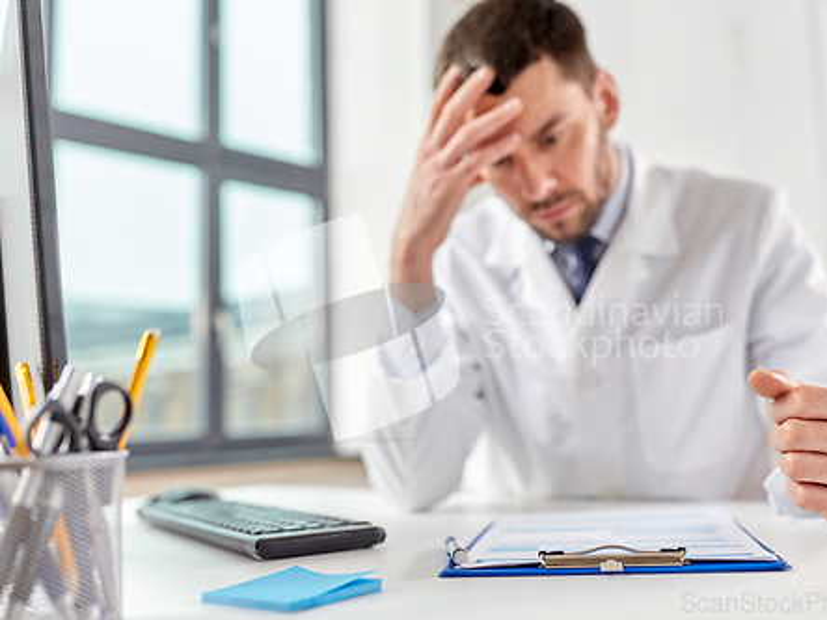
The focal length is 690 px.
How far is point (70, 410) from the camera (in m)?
0.37
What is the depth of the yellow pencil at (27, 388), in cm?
42.4
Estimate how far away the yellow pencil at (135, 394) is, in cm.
40.8
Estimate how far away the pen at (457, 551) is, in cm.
49.8
